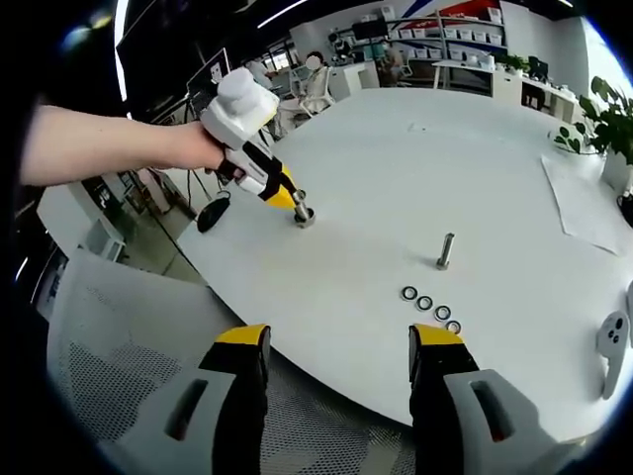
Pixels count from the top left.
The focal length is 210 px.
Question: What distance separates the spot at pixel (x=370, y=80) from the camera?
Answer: 3.227 metres.

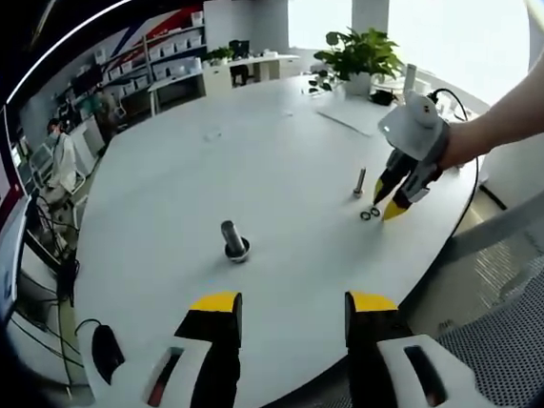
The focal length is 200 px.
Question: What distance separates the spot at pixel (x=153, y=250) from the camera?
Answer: 0.303 metres.

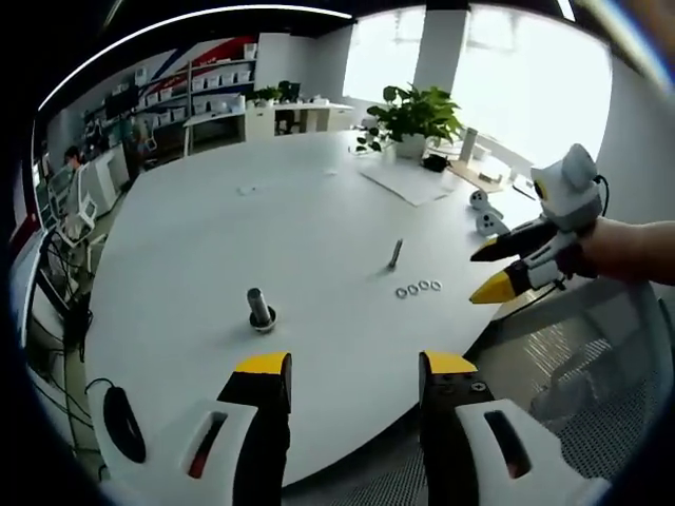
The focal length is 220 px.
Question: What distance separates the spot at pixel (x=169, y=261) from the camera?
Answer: 0.324 metres.

